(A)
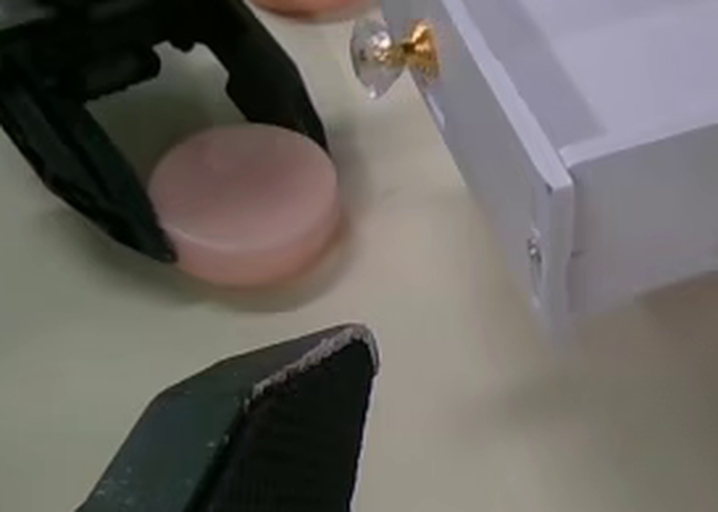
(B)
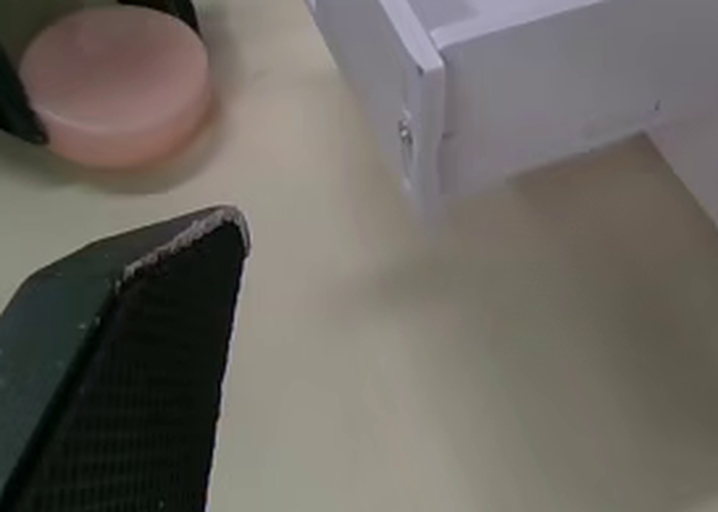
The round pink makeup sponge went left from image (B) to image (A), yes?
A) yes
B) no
B) no
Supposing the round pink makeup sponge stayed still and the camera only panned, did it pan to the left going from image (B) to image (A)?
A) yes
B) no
A) yes
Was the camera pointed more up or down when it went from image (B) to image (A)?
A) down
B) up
B) up
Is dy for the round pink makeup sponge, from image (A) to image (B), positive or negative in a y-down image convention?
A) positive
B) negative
B) negative
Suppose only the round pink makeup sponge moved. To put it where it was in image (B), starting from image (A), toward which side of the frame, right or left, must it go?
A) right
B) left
B) left
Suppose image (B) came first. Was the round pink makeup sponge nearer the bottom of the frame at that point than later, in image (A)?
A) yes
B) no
B) no
